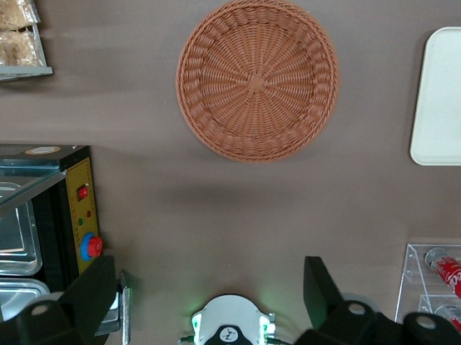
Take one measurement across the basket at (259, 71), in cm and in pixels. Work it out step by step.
Real span: about 28.9 cm
Edges: (176, 79), (338, 79)
Span in the image = 338 - 176 = 162 px
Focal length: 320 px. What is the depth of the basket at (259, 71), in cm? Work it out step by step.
Depth = focal length * real span / span in the image = 320 * 28.9 / 162 = 57.1 cm
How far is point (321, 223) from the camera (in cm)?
71.3
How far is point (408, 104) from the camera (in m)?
0.637
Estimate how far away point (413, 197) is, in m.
0.689
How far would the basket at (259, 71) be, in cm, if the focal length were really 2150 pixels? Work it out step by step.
Depth = focal length * real span / span in the image = 2150 * 28.9 / 162 = 383.5 cm
